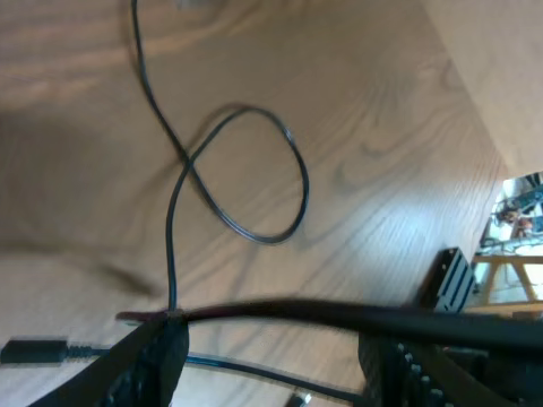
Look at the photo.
**Question:** What is the depth value of the surface at x=261, y=31? Reply in plain English.
**Answer:** It's about 16.0 inches away.

**Question:** i need the depth for the surface at x=385, y=218
Reply in plain English.
**Answer:** Somewhere near 18.3 inches.

**Question:** I'd like the distance from the camera to the surface at x=93, y=245. Reply in plain English.
**Answer:** I'd say 10.0 inches.

